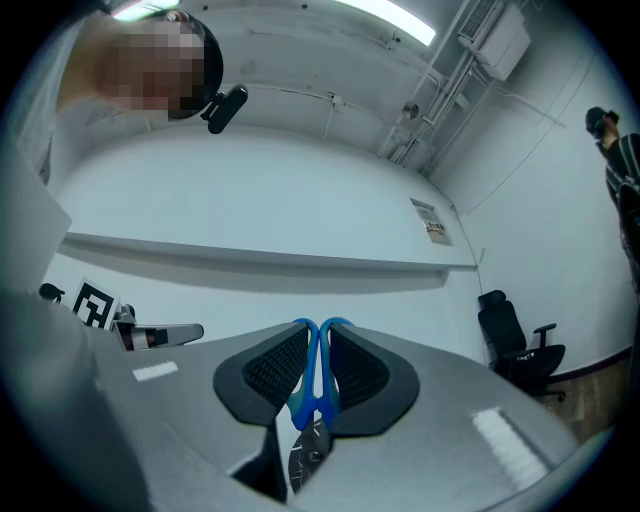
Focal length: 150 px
(1) From the camera's point of view, how much farther is the spot at pixel <432, 168> than the spot at pixel <352, 225> in m?
Solution: approximately 0.902 metres
(2) Is the spot at pixel <284, 166> less than 0.71 metres from the camera?
Solution: no
(3) I'd like to know the distance between the spot at pixel <352, 225> and the spot at pixel <239, 284>. I need it in m.
Solution: approximately 0.741 metres
(4) Estimate how far from the lens the spot at pixel <269, 222> is. I need it in m.
Solution: approximately 0.771 metres
(5) I'm wondering how far the spot at pixel <284, 166> is from the spot at pixel <332, 235>. I need it in m.
Solution: approximately 0.693 metres
(6) Find out if the spot at pixel <332, 235> is farther than 0.4 metres from the camera
Solution: yes
